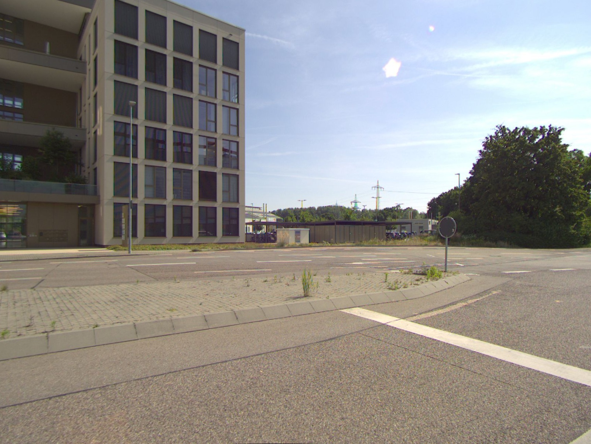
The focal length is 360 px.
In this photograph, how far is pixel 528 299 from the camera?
7546 millimetres

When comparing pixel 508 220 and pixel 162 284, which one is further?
pixel 508 220

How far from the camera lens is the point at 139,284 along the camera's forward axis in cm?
744

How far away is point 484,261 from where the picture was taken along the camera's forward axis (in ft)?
53.5

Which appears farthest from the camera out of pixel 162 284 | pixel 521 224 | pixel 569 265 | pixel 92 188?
pixel 521 224

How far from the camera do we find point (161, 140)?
113 ft

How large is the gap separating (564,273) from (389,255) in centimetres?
870

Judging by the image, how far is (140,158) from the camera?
3305 cm

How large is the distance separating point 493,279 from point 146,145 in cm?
3179

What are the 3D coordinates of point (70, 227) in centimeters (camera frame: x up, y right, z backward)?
(-49, -2096, -3283)

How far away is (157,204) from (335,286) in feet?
99.8

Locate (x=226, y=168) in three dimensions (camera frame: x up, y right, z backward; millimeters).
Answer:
(5508, -7538, -38847)

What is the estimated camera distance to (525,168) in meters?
43.8

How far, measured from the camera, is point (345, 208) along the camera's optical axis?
6995 centimetres

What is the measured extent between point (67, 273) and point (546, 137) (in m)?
51.4

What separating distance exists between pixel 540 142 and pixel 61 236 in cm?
5263

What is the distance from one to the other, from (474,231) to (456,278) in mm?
36770

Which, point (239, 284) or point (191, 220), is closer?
point (239, 284)

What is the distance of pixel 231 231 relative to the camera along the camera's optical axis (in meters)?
39.3

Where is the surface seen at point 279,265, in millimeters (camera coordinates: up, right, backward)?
(-1600, -629, -13872)

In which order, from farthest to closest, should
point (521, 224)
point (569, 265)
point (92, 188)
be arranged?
point (521, 224) → point (92, 188) → point (569, 265)

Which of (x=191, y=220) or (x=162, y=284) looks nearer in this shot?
(x=162, y=284)

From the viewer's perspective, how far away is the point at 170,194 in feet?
114
